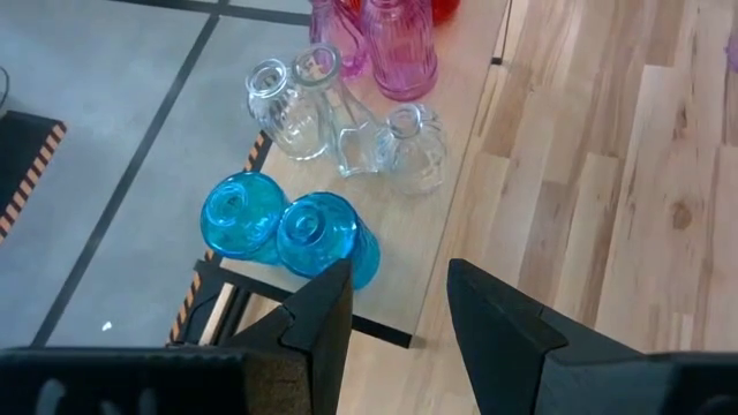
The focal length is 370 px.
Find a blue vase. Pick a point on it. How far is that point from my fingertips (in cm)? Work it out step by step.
Where the fingertips would meet: pixel (406, 276), depth ≈ 11.0 cm
Blue vase: pixel (247, 202), depth ≈ 27.4 cm
Ahead = object depth - fingertip depth = 27.4 - 11.0 = 16.4 cm
Right of the fingertips ≈ -10.1 cm
Down from the fingertips ≈ -2.5 cm
Distance = √(ahead² + right² + down²) = √(16.4² + (-10.1)² + (-2.5)²) = 19.4 cm
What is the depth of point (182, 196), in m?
1.613
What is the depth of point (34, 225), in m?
1.731
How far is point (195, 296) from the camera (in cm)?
141.5
